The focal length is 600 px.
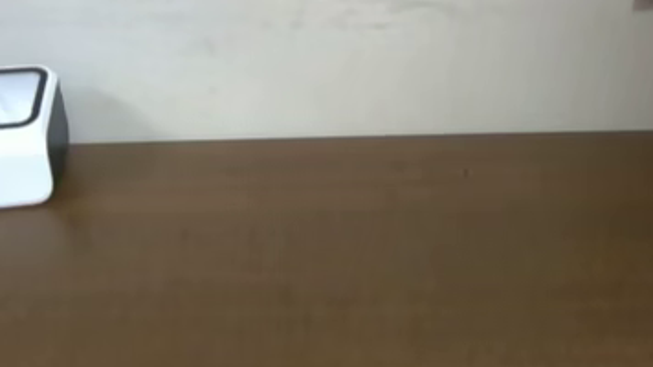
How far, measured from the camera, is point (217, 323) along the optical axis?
37.3 centimetres

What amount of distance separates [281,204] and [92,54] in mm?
256

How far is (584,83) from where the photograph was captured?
2.045 feet

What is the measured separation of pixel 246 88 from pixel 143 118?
114 millimetres

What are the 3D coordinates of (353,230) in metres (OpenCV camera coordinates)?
(0.021, 0.038, 0.472)

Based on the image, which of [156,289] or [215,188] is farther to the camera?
[215,188]

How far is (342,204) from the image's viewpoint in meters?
0.509

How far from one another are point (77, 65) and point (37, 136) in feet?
0.431

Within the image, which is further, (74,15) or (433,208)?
(74,15)

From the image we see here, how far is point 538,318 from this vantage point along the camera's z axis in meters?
0.375

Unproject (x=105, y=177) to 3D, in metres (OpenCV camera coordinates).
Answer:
(-0.209, -0.006, 0.561)

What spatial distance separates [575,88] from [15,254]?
1.801ft

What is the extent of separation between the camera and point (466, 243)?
0.454 metres

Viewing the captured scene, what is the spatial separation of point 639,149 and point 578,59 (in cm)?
11.0

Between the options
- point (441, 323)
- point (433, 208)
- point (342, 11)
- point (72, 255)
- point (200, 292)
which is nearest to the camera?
point (441, 323)

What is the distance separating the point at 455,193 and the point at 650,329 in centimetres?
19.9

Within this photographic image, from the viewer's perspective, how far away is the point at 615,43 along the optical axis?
0.604 meters

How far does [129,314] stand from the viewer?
381 millimetres

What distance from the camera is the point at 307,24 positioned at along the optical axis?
1.922 ft

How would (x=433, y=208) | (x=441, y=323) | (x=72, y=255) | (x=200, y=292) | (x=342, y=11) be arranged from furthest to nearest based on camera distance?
(x=342, y=11) > (x=433, y=208) > (x=72, y=255) > (x=200, y=292) > (x=441, y=323)

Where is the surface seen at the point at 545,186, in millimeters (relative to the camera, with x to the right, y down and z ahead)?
(198, 3, 538)

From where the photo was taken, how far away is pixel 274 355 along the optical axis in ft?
1.140
